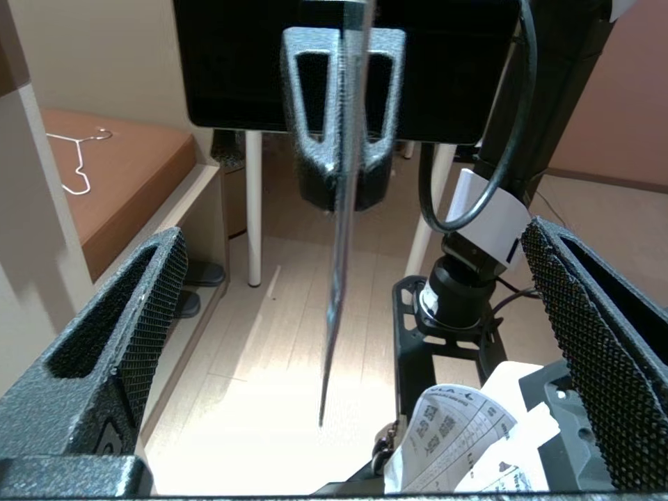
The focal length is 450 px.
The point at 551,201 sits 206.2 centimetres from the camera.
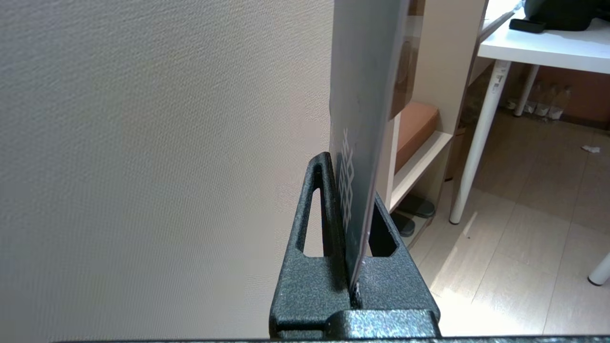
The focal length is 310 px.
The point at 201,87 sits 16.1 centimetres from the camera.
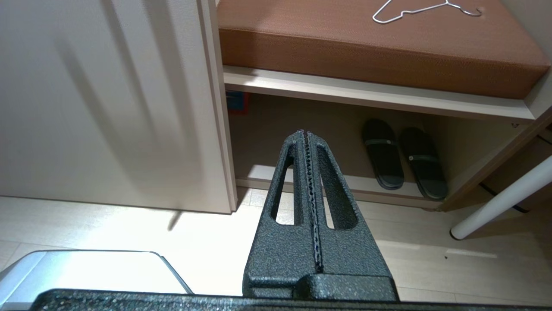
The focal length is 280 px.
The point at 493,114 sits 56.8 centimetres from the camera.
